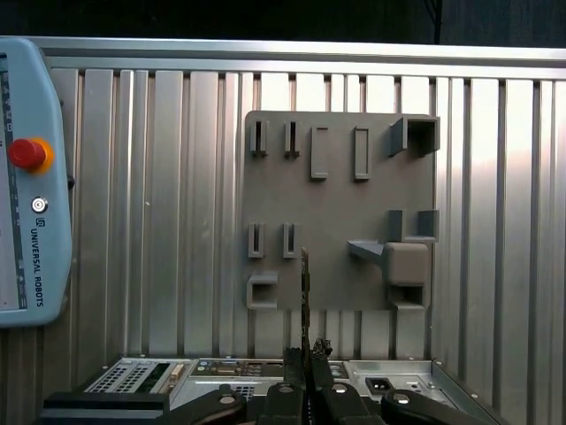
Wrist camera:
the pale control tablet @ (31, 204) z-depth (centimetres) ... 35
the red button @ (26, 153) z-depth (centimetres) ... 33
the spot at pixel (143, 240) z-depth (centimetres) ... 39
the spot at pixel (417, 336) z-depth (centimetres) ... 39
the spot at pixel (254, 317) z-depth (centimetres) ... 39
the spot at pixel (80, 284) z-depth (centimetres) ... 39
